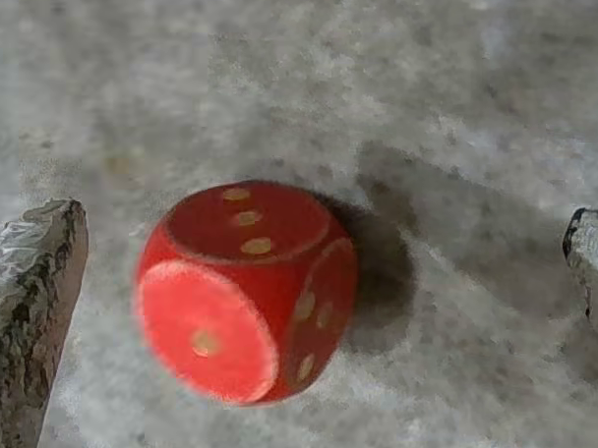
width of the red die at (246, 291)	6 cm
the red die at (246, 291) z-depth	16 cm
